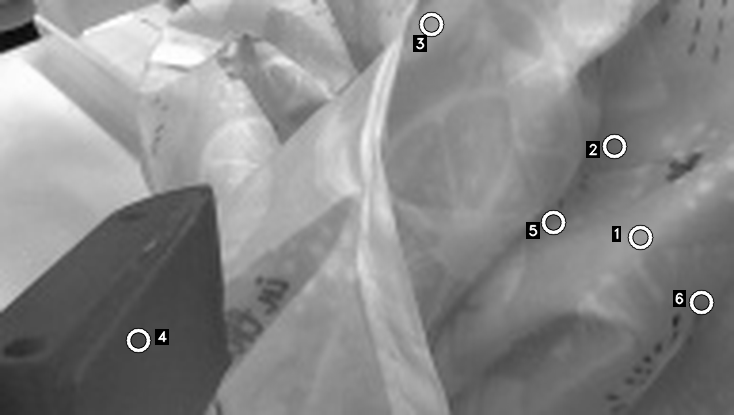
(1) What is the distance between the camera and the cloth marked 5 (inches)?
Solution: 5.1 inches.
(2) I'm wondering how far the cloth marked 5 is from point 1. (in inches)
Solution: 0.6 inches.
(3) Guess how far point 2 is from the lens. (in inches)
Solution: 5.1 inches.
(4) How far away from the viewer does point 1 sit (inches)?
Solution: 4.7 inches.
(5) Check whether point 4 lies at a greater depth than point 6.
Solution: No.
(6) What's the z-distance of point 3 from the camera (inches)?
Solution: 5.0 inches.
